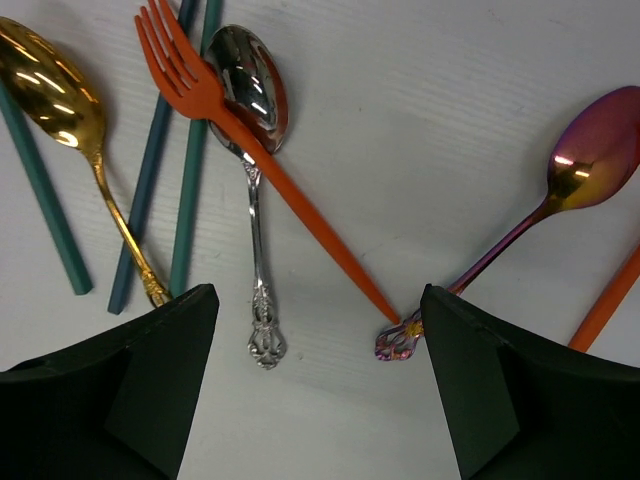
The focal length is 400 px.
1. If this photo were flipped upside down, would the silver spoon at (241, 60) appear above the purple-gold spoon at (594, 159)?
no
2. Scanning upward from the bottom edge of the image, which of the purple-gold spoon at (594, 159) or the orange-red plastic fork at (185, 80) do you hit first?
the purple-gold spoon
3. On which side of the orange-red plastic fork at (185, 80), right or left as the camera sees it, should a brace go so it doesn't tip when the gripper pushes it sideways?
left
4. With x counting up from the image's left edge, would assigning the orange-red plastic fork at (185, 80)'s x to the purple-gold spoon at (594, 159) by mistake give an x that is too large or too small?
too small
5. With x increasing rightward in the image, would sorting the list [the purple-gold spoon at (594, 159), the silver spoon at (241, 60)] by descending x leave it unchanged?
yes
